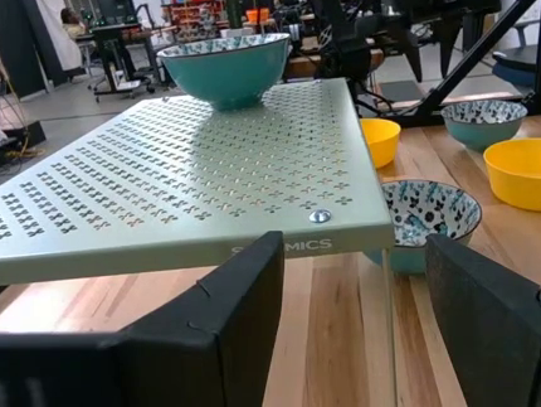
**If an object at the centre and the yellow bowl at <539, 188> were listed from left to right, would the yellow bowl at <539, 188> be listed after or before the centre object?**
After.

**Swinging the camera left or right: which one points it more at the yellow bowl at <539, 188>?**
Right.

